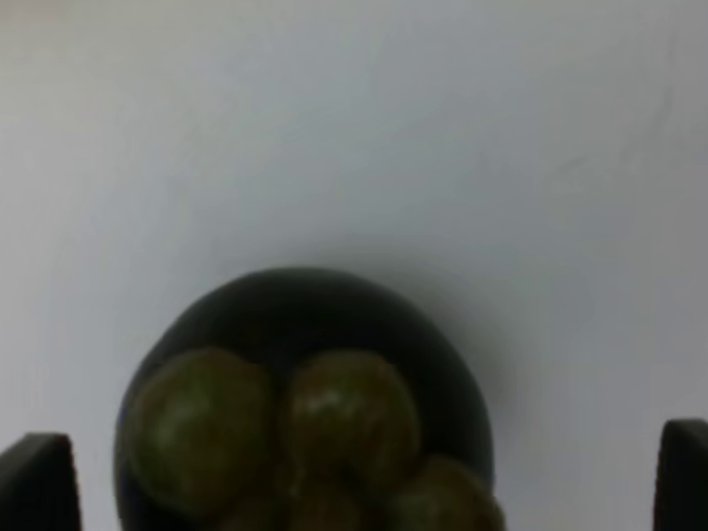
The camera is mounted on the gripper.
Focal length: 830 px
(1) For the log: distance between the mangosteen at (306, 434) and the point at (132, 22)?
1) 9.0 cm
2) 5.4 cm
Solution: 1) 9.0 cm
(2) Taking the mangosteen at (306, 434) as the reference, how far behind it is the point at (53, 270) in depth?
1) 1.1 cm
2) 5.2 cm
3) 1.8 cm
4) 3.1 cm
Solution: 2) 5.2 cm
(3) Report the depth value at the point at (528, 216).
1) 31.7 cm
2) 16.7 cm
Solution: 2) 16.7 cm
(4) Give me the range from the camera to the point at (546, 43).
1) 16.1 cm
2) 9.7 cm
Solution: 1) 16.1 cm
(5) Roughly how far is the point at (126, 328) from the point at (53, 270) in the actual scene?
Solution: 1.9 cm.
